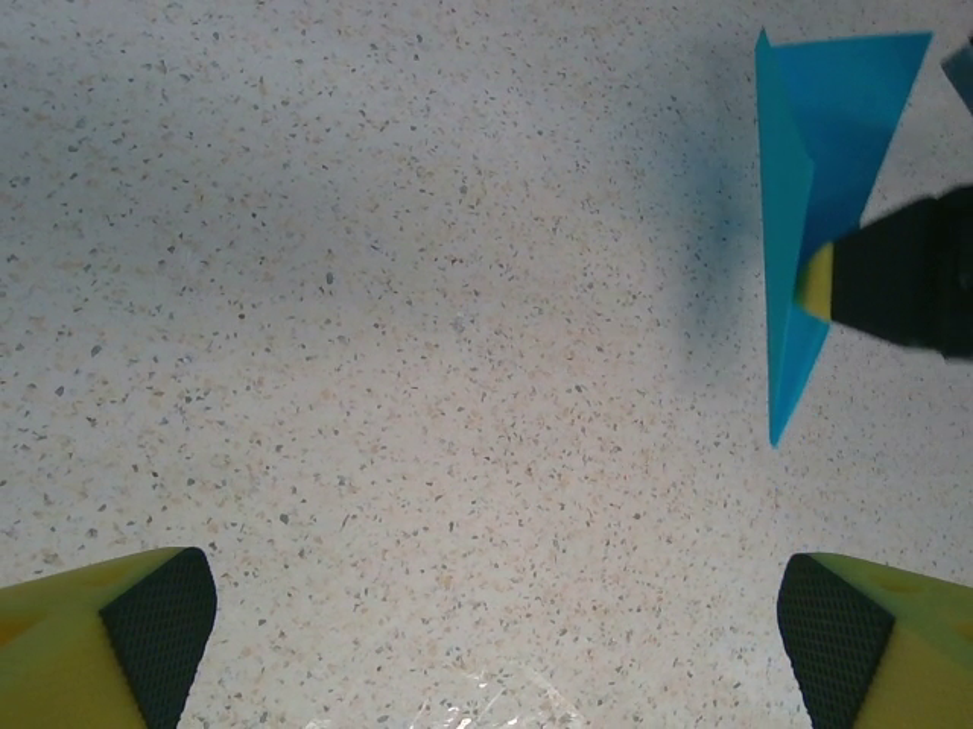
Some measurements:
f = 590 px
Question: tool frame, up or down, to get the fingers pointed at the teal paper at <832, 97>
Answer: Up

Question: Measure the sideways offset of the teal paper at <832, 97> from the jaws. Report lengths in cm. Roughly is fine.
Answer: 17 cm to the right

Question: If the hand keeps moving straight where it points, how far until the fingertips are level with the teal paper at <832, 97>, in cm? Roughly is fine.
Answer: About 26 cm

